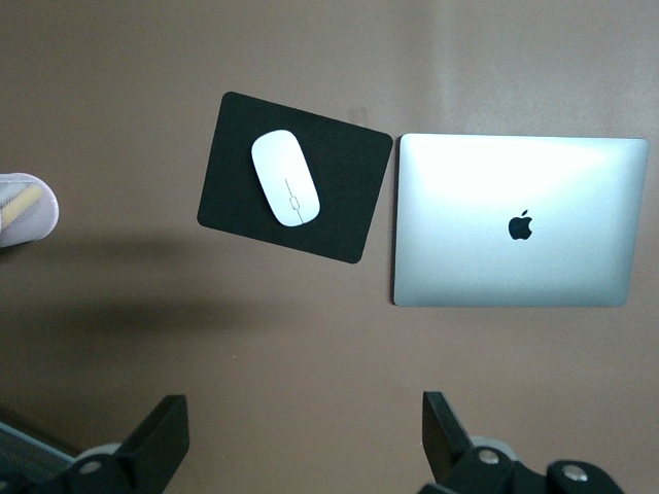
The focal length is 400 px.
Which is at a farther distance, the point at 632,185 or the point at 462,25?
the point at 632,185

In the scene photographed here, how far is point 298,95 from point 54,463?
0.544m

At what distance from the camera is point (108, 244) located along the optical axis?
1.599 ft

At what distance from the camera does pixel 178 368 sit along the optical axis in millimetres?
518

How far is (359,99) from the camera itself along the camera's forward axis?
1.525ft

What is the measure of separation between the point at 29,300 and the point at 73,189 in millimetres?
154

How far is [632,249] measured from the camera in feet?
1.631

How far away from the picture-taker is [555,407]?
54.1cm

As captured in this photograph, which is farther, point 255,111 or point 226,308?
point 226,308

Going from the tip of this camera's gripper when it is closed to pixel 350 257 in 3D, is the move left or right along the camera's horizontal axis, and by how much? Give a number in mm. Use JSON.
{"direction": "right", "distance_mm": 33}

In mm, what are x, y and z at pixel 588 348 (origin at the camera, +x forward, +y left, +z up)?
(527, -341, -129)

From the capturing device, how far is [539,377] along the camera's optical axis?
1.748 feet

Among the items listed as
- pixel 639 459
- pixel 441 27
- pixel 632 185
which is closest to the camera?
pixel 441 27

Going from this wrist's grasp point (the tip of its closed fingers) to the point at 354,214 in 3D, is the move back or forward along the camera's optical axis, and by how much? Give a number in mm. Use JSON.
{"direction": "forward", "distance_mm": 323}

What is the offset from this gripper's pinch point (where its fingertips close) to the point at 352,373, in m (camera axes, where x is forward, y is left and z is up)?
(0.361, -0.037, -0.098)

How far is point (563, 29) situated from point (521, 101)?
0.091 meters

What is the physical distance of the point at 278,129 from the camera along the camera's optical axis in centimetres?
46.7

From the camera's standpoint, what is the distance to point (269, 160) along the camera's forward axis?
45.6 cm

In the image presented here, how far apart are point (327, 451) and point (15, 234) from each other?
18.23 inches

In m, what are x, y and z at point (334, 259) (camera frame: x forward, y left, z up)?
(0.498, -0.002, -0.010)

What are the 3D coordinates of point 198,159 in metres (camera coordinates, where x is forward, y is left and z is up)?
(0.472, 0.160, 0.110)

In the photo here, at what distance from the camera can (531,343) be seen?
20.63 inches

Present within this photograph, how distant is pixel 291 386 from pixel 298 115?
34.3cm

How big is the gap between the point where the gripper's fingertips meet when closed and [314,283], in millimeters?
339

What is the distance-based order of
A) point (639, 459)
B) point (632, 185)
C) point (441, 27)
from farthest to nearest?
point (639, 459)
point (632, 185)
point (441, 27)

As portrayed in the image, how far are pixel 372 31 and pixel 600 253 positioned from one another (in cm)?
38.8

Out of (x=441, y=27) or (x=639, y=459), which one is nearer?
(x=441, y=27)
